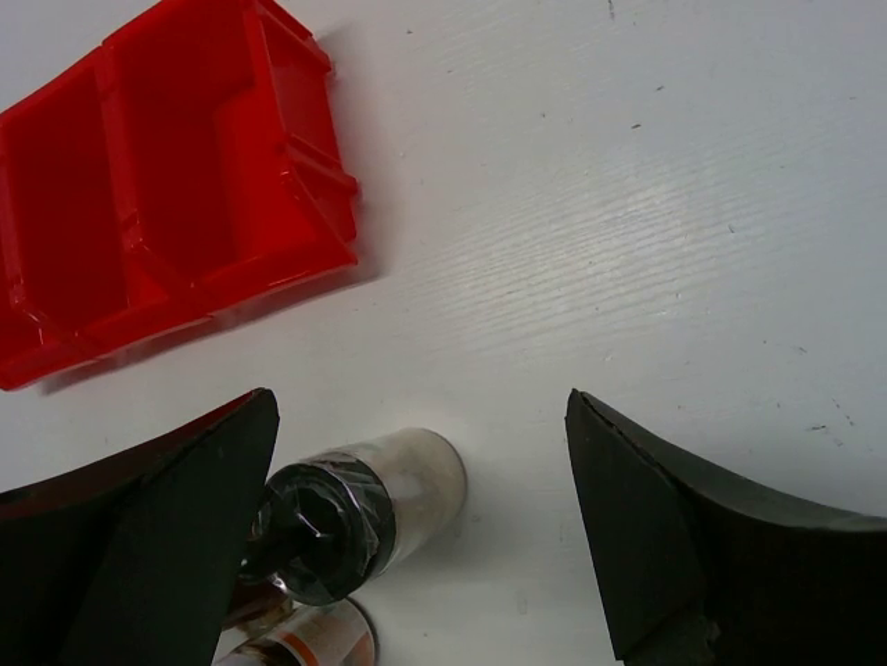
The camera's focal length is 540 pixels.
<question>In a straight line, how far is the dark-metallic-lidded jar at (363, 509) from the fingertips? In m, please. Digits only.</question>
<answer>0.096</answer>
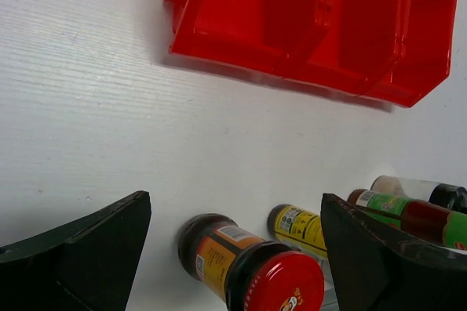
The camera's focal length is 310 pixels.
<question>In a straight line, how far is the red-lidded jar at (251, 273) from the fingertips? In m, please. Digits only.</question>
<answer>0.079</answer>
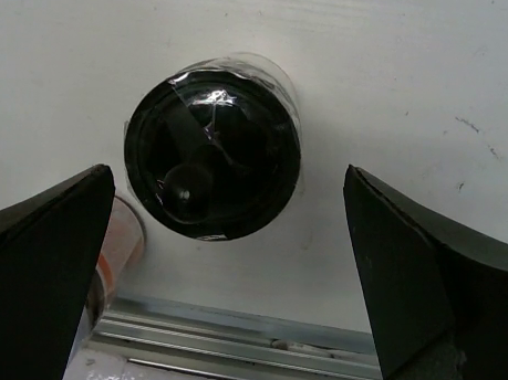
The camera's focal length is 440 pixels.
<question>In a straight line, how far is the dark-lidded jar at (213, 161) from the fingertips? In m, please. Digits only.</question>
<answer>0.012</answer>
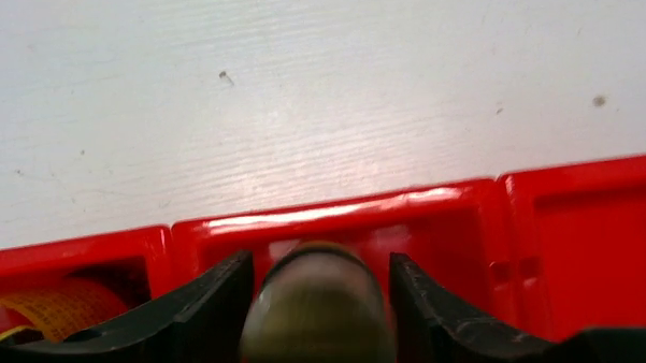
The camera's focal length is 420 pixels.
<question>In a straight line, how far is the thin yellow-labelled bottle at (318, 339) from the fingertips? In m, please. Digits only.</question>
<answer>0.063</answer>
